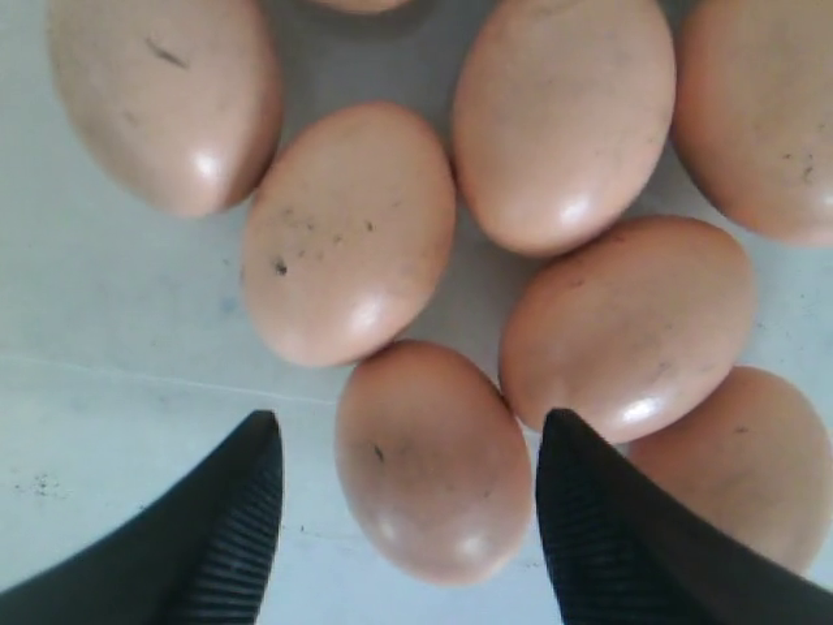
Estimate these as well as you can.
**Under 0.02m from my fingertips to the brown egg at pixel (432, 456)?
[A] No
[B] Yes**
[B]

